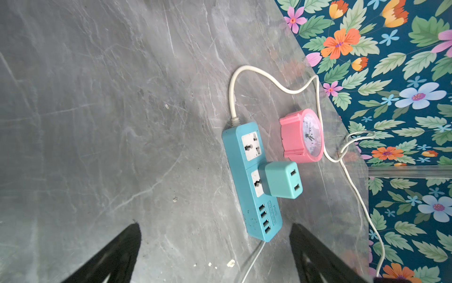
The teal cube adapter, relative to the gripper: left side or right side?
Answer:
Right.
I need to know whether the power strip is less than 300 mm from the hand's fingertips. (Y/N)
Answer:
Y.
